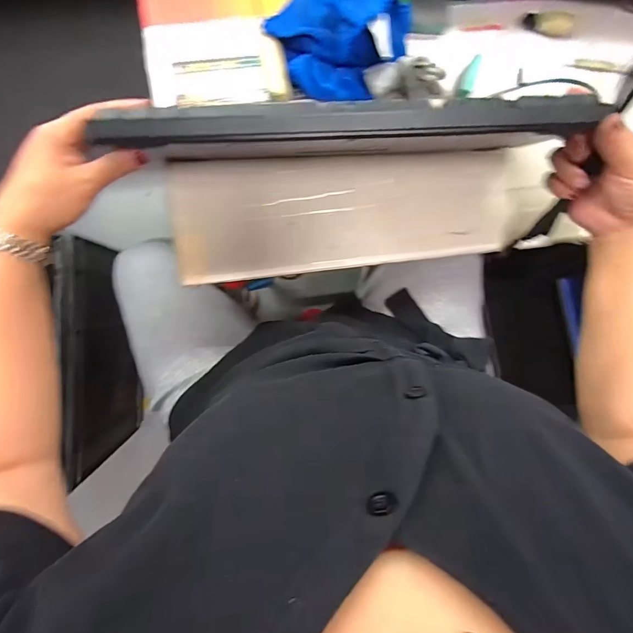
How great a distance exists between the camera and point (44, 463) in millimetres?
316

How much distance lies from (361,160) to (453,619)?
0.436 metres

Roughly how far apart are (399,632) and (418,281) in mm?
403

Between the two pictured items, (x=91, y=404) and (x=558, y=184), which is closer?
(x=558, y=184)

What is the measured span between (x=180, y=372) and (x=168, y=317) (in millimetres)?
87

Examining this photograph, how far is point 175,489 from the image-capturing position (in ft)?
0.619

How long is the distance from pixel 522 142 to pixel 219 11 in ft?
1.264

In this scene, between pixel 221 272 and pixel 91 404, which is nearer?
pixel 221 272

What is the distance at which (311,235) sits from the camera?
0.474 metres

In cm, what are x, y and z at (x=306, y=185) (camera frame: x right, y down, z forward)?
(-1.4, -17.0, 45.7)

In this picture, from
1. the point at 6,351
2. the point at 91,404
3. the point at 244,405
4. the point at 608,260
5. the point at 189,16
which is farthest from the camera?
the point at 91,404

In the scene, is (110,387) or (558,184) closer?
(558,184)

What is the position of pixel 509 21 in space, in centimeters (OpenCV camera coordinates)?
(24.1, -36.9, 43.3)

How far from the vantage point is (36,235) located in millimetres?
296

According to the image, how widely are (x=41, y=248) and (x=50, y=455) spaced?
0.180 meters

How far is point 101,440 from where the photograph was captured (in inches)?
32.09

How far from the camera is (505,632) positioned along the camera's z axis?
131 mm

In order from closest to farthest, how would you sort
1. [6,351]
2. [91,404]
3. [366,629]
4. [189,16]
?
1. [366,629]
2. [6,351]
3. [189,16]
4. [91,404]

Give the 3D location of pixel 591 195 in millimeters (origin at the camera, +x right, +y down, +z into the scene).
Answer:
(273, -121, 352)

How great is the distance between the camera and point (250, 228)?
0.453m

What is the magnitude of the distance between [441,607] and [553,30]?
602mm

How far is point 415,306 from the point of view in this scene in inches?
19.05

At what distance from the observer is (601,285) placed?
0.364m
